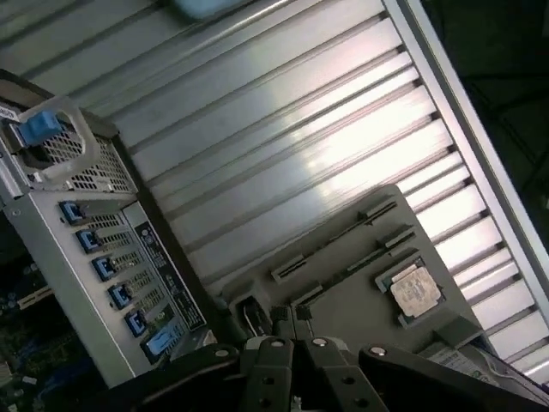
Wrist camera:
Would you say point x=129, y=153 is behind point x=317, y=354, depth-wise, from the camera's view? Yes
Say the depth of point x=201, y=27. About 345 mm
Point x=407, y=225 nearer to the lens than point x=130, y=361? No
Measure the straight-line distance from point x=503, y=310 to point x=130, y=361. About 376 mm
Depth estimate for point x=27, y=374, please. About 339 mm
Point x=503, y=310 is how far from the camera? About 366 mm
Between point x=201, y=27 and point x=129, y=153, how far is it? About 149 mm
